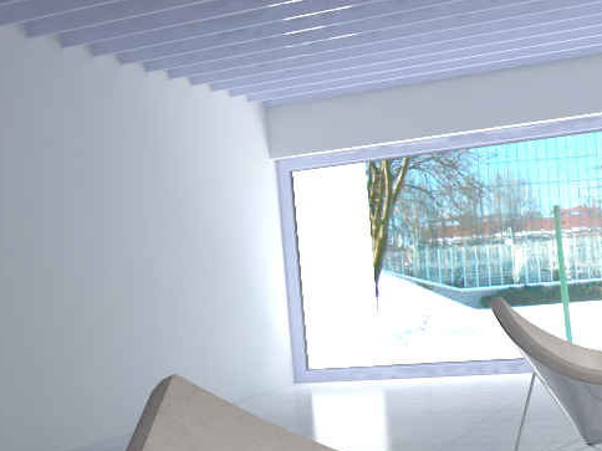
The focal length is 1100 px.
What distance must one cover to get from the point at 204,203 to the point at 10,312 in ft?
8.74

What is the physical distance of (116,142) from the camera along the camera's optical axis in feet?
24.1

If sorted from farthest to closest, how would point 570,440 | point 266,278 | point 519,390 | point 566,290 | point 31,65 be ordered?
point 566,290 → point 266,278 → point 519,390 → point 31,65 → point 570,440

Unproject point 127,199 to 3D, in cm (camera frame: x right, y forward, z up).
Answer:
(-117, 739, 18)

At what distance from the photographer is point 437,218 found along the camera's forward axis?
36.2 feet

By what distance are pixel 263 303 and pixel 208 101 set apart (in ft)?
5.86

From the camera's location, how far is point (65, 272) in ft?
21.7

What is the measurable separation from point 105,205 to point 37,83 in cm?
95

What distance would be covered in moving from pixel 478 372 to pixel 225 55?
349 cm

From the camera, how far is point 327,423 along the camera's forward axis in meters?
6.79

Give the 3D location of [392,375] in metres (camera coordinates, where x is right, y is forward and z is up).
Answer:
(0.79, 9.47, -1.29)

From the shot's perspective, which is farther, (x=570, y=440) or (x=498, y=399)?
(x=498, y=399)

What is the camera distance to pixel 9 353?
19.7 feet

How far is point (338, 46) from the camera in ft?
25.2

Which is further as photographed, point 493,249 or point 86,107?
point 493,249

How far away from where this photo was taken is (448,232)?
1100cm

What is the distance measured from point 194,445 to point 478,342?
383 inches

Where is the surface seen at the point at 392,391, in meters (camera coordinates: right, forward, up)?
(0.70, 8.38, -1.27)

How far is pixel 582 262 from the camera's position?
415 inches

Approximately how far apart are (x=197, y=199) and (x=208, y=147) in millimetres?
499

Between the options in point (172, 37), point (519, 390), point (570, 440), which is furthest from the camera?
point (519, 390)

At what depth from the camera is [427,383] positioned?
8853 millimetres

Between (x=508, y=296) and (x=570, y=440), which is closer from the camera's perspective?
(x=570, y=440)
